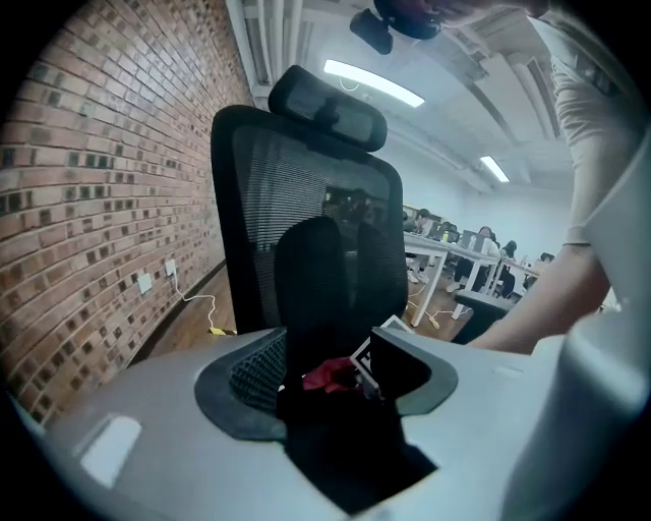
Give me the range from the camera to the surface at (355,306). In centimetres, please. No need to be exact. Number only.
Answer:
31
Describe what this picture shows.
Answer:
A black mesh office chair with a headrest stands behind a pale surface in an office-like room, with a person's arm at the right and people at desks in the background.
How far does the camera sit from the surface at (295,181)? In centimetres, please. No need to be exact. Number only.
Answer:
26
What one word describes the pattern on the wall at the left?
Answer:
Brick
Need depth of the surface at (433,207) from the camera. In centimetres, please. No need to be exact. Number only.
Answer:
304
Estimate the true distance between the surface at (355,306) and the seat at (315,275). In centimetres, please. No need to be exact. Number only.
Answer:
12
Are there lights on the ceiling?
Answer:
Yes, there are lit lights on the ceiling.
